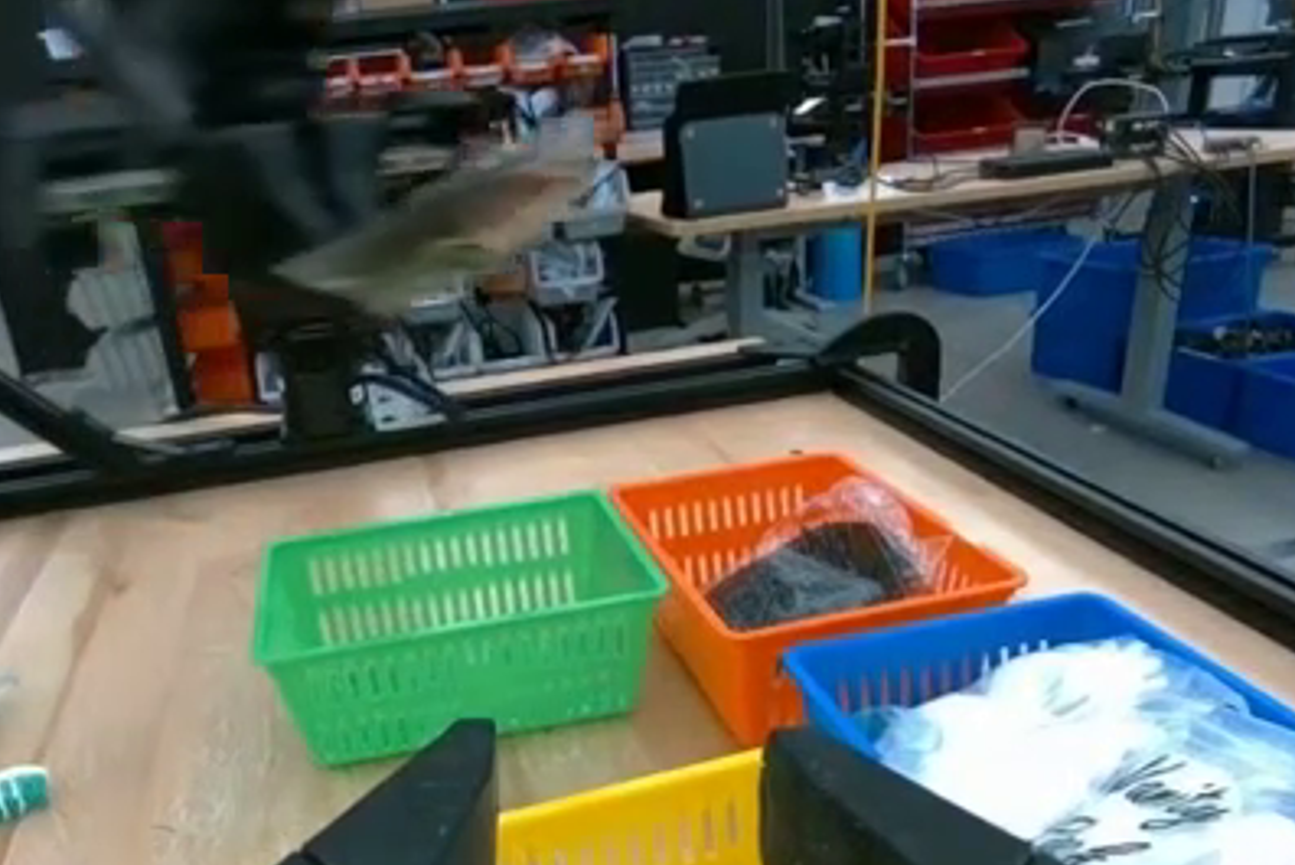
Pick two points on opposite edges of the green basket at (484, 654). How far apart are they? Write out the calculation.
True size ≈ 14.5 cm
Opposite edges: (259, 660), (662, 593)
Size in pixels = √((662 − 259)² + (660 − 593)²) = 409 px
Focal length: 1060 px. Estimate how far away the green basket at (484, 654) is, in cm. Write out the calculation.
Depth = focal length × true size / size in pixels = 1060 × 14.5 / 409 = 37.6 cm
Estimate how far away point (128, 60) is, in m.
0.359
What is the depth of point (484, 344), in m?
2.532
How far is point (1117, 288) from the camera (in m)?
3.415
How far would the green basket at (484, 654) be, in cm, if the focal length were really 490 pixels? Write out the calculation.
Depth = focal length × true size / size in pixels = 490 × 14.5 / 409 = 17.4 cm
